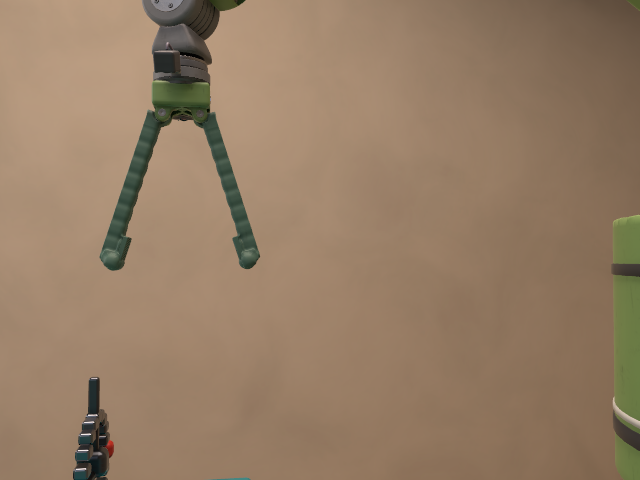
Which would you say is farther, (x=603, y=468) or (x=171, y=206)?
(x=603, y=468)

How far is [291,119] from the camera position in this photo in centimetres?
203.9

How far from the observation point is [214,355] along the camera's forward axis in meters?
1.970

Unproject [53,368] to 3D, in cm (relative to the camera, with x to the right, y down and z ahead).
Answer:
(-84.4, 40.7, 188.3)

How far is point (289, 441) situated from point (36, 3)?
165.1cm

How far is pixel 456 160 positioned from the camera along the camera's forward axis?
2.138m

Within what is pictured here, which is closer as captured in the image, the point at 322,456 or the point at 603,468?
the point at 322,456

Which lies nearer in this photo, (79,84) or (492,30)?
(79,84)

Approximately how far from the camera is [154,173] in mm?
1955

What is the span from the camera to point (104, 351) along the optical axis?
1.911m

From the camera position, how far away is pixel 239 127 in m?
2.007

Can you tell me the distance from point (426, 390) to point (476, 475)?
35.8 centimetres

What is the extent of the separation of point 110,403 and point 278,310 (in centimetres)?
61.3

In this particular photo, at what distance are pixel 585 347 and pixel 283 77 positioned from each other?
57.97 inches

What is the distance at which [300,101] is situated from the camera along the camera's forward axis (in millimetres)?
2046

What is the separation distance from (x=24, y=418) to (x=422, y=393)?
1306 mm

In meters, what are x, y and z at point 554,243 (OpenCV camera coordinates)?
(0.865, 0.013, 2.194)

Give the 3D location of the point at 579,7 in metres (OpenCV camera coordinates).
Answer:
(0.978, -0.876, 2.242)

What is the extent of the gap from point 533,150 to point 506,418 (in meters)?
0.980

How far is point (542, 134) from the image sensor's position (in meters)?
2.199

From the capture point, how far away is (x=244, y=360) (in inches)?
78.21

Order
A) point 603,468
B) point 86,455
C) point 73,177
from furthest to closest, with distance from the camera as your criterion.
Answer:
point 603,468 > point 73,177 > point 86,455

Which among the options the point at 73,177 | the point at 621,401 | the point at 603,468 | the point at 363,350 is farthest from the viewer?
the point at 603,468
